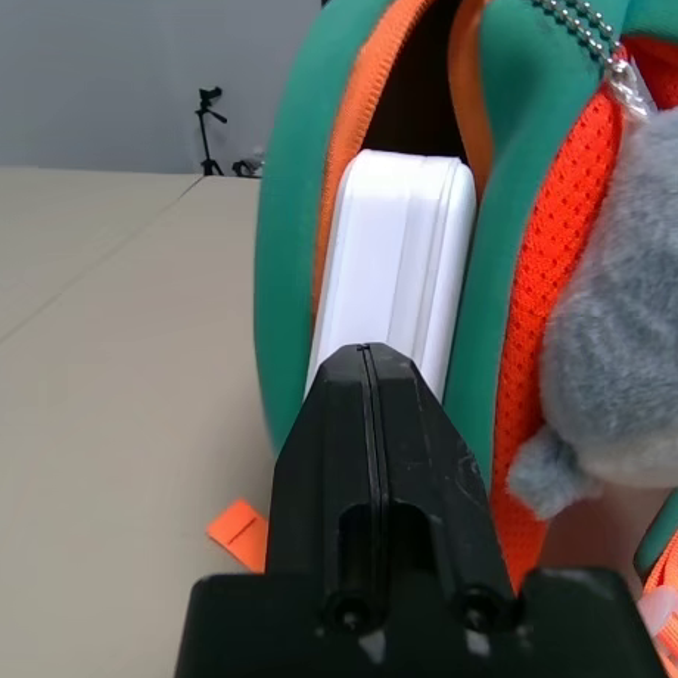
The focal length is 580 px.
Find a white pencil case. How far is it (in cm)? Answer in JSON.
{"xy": [391, 267], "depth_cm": 13.8}
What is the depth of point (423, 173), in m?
0.137
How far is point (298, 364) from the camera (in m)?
0.159
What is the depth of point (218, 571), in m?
0.273
